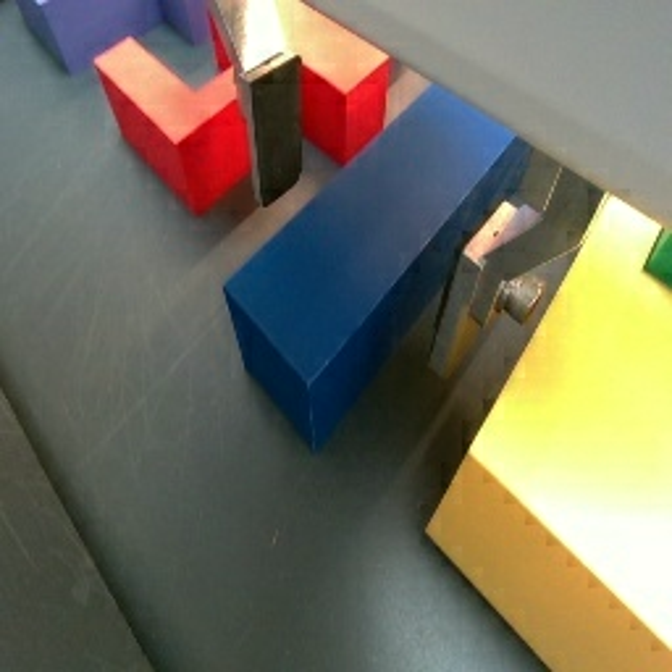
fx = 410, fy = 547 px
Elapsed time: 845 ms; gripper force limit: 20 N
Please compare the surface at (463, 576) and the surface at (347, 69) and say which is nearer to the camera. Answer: surface at (463, 576)
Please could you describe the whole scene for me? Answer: Several brightly coloured blocks rest on a dark grey surface, seen from a camera mounted near a gripper. A long blue block lies in the middle with a gripper finger on either side, a red angular piece and a purple one are towards the upper left, and a large yellow object fills the lower right. A bit of green is also visible at the right edge.
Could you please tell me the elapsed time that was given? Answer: The elapsed time given is 845 ms.
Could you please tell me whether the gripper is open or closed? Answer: The gripper is open, with its two fingers spread apart.
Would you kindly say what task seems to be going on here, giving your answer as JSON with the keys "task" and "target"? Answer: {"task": "positioning the gripper to grasp a block", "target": "blue rectangular block"}
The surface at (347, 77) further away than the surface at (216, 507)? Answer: yes
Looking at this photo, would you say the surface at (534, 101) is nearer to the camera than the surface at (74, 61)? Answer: yes
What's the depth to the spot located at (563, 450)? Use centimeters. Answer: 8
